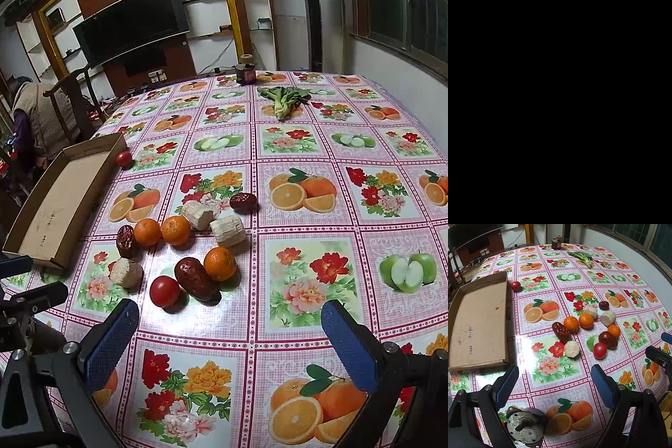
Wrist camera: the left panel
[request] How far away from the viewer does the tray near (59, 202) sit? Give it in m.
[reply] Roughly 0.359 meters.
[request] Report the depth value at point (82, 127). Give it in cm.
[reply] 115.7 centimeters or so.
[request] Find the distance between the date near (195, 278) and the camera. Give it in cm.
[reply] Around 20.2 centimeters.
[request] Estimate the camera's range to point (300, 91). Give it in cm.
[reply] About 45.2 centimeters.
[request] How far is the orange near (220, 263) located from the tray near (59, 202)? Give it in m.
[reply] It's about 0.379 meters.
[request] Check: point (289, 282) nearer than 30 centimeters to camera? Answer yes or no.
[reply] Yes.
